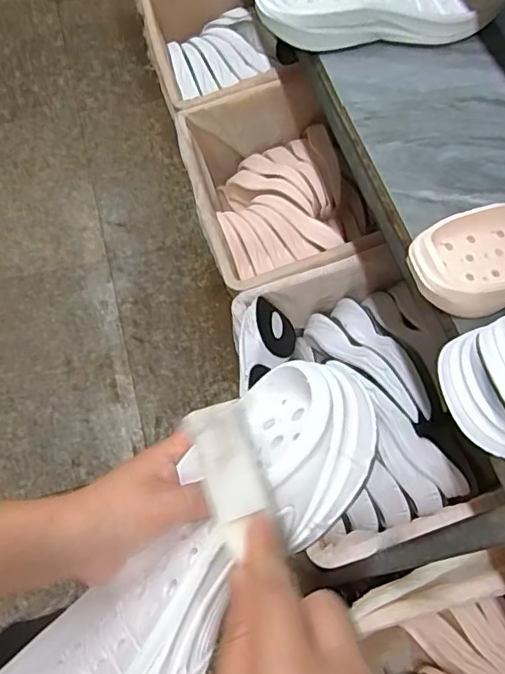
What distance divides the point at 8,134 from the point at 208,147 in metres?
0.91

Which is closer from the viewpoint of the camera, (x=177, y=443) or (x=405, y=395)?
(x=177, y=443)

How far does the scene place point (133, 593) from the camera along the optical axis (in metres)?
0.34

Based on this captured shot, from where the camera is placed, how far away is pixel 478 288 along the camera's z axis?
0.42 metres

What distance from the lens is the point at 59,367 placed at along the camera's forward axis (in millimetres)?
1427

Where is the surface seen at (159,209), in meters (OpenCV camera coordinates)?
(-0.285, -0.393, 1.673)

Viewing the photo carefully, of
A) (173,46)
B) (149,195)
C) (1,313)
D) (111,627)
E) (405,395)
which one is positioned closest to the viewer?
(111,627)

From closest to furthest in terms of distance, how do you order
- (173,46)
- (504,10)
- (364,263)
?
(504,10) < (364,263) < (173,46)

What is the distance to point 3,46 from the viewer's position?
1.84 meters

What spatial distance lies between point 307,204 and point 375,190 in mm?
631

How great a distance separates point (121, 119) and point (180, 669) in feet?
6.07

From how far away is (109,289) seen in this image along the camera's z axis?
152.8 cm

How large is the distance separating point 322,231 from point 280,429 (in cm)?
84.4

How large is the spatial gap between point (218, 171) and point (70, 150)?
697mm

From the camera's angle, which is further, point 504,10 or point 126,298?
point 126,298

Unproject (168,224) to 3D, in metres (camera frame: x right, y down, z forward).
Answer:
(-0.249, -0.338, 1.630)

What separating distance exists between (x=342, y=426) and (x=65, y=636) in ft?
0.71

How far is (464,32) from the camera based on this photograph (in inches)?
23.44

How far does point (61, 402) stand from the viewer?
53.94 inches

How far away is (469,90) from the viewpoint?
569 millimetres

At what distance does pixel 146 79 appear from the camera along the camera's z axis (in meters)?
1.84

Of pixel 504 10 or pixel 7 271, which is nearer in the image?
pixel 504 10

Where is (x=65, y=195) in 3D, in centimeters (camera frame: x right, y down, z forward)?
(-56.6, -43.2, 165.5)
